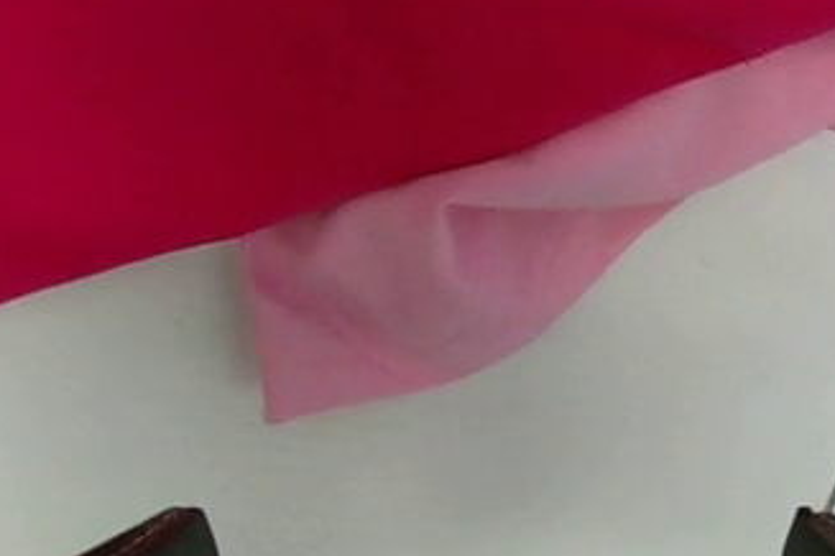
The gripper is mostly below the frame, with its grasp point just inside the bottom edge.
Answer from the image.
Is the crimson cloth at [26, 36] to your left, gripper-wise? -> Yes.
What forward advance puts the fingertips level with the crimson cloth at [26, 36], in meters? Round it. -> Approx. 0.09 meters.
